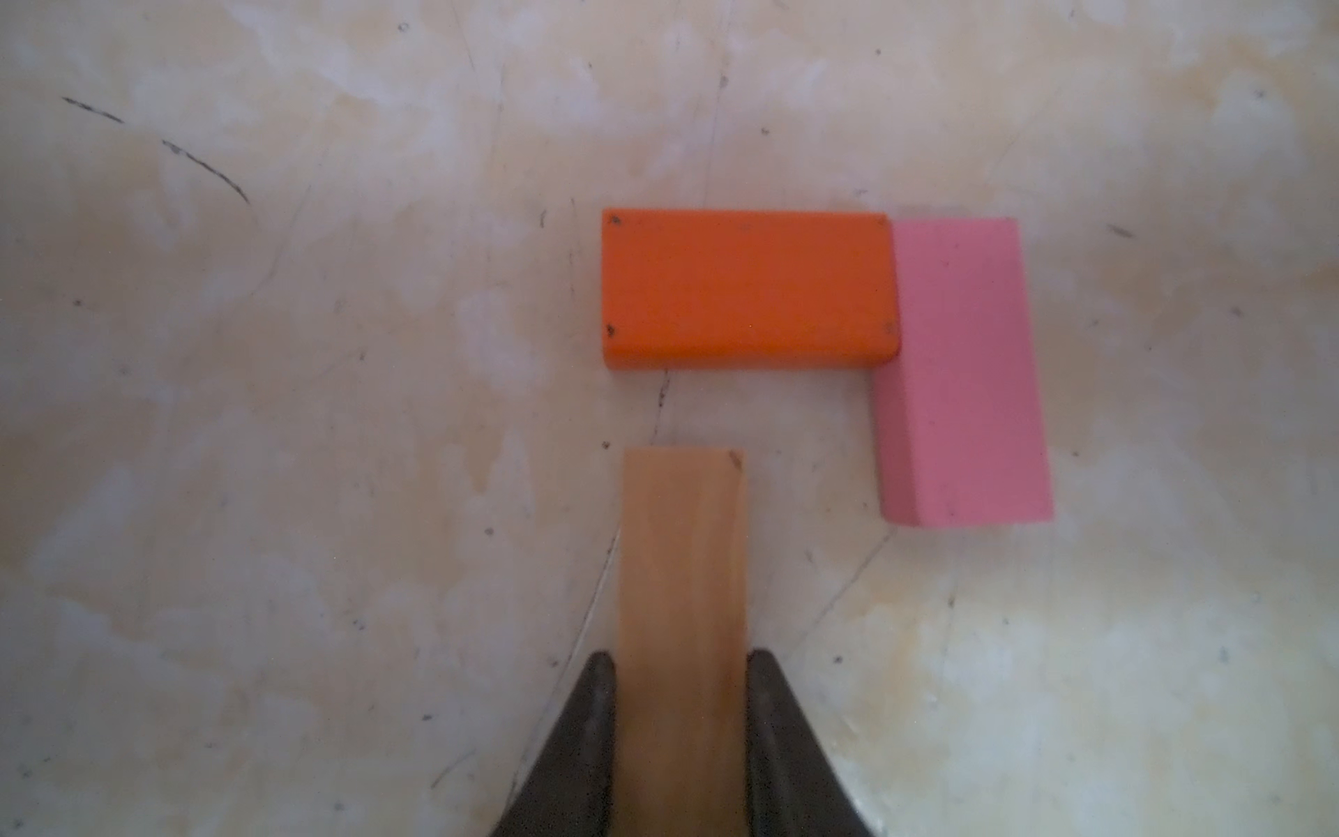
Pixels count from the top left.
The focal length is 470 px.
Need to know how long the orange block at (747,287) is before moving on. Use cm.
Around 6.0 cm long.

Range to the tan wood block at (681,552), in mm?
90 mm from the camera.

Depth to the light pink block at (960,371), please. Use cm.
Roughly 9.6 cm from the viewpoint.

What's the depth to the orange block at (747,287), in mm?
Approximately 95 mm.

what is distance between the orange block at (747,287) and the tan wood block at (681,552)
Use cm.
roughly 5.1 cm

